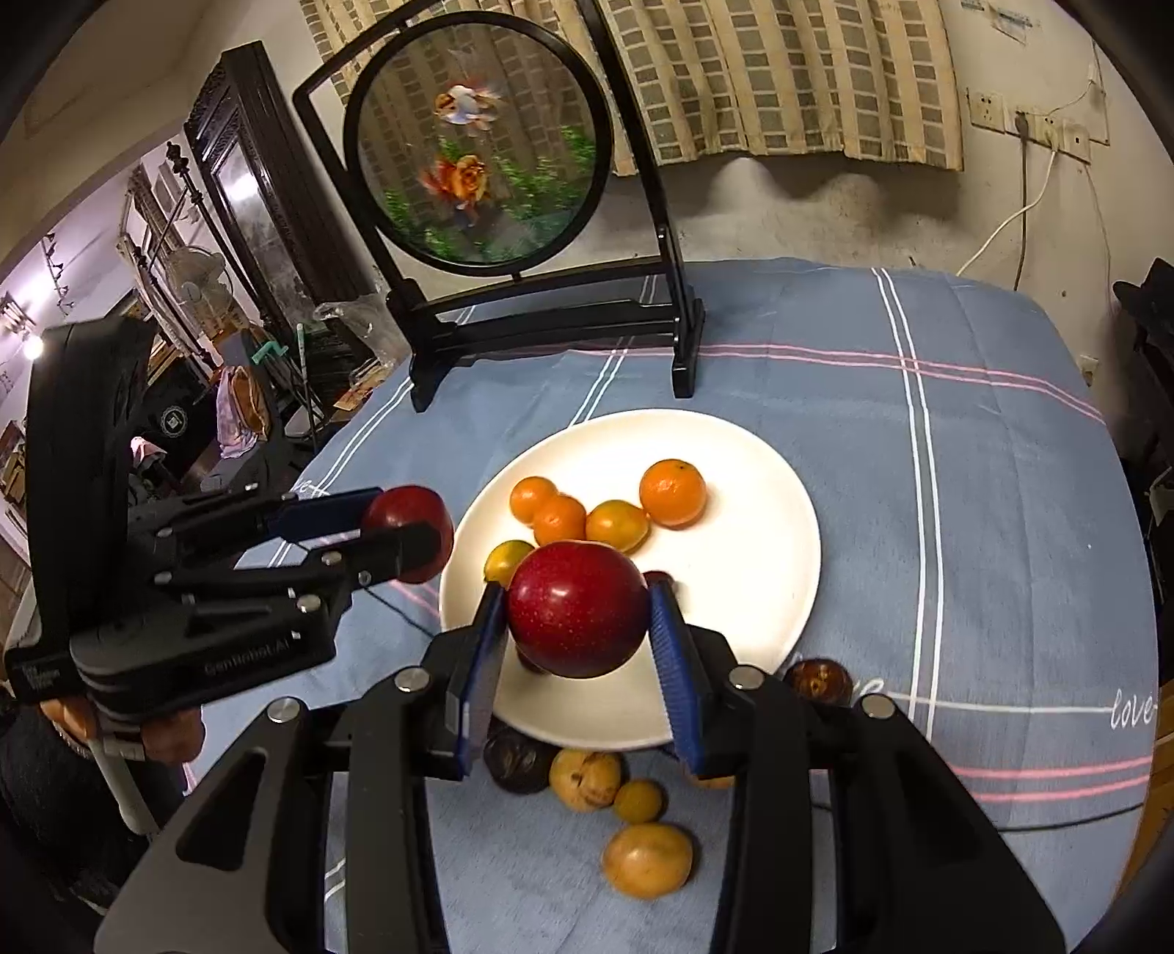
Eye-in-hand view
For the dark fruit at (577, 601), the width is 4cm.
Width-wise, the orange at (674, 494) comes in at 4cm.
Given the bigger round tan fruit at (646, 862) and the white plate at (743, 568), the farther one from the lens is the white plate.
